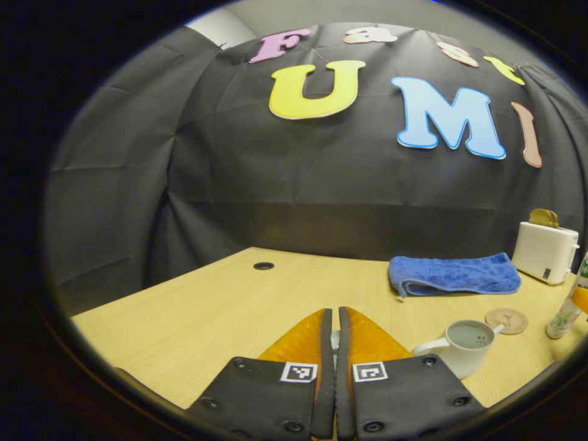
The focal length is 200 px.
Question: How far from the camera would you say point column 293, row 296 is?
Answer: About 363 millimetres.

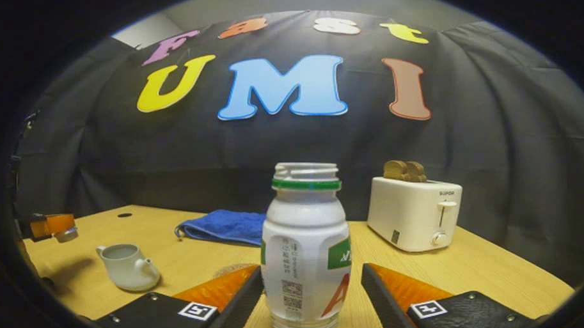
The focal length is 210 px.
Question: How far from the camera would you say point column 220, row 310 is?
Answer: About 70 millimetres.

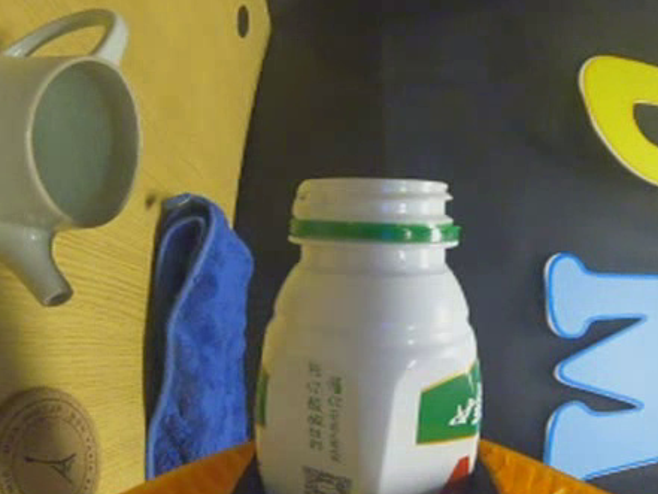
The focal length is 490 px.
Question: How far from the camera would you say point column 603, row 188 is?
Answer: About 553 millimetres.

